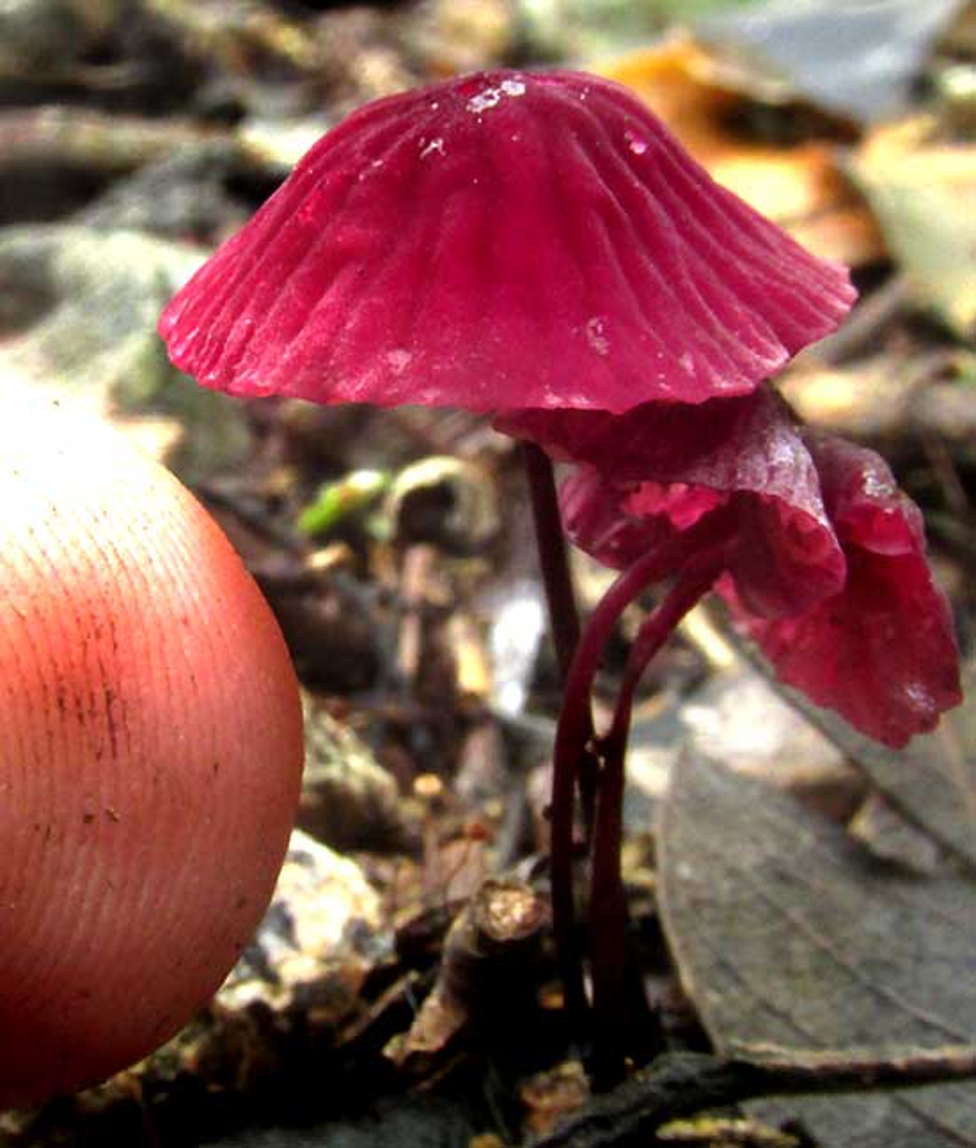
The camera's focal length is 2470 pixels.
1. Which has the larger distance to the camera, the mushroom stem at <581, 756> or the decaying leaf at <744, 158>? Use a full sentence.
Of the mushroom stem at <581, 756> and the decaying leaf at <744, 158>, the more distant from the viewpoint is the decaying leaf.
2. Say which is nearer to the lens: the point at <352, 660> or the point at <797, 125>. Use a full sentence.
Of the two, the point at <352, 660> and the point at <797, 125>, the one nearest the camera is the point at <352, 660>.
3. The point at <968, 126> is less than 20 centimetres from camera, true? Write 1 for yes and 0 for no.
1
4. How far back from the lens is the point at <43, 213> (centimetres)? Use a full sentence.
From where the picture was taken, the point at <43, 213> is about 10.8 centimetres away.
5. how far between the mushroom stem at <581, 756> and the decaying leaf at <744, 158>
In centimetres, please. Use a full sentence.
The direct distance between the mushroom stem at <581, 756> and the decaying leaf at <744, 158> works out to 6.6 centimetres.
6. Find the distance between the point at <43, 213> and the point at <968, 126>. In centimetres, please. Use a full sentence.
The direct distance between the point at <43, 213> and the point at <968, 126> works out to 4.4 centimetres.
